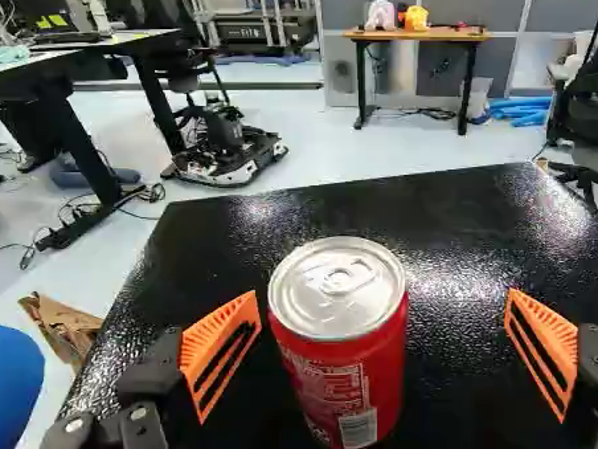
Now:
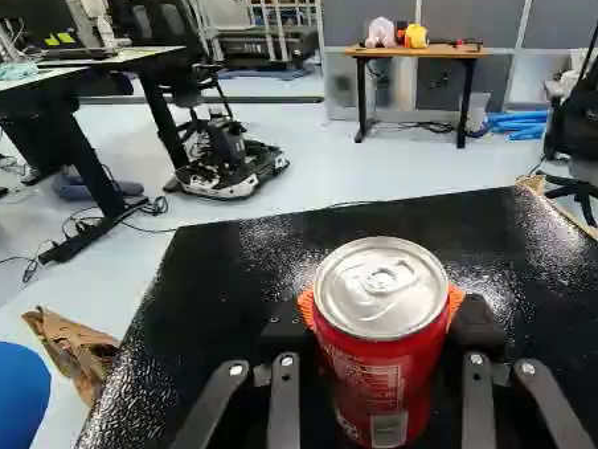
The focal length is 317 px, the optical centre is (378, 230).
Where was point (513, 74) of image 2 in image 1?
[516, 59]
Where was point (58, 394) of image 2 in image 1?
[54, 378]
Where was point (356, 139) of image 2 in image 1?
[356, 126]
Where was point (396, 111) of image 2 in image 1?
[396, 97]
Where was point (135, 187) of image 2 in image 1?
[132, 174]
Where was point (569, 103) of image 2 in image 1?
[573, 87]
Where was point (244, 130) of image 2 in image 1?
[241, 115]
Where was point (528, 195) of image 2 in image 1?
[534, 171]
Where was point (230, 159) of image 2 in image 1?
[228, 145]
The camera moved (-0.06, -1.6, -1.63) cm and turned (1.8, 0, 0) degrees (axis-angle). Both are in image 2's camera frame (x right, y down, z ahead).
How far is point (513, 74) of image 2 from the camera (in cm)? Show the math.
Match in image 1: (516, 59)
Lens distortion: small
Corrected for the turn = (516, 59) rotated by (-1.8, 0, 0) degrees = (514, 72)
Disparity in y = 72 - 74 = -2 px, too small to triangulate
Depth by eye ~ 280.7 cm
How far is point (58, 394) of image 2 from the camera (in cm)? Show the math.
Match in image 1: (54, 378)
Lens distortion: too large to triangulate
Depth by eye ~ 100.6 cm
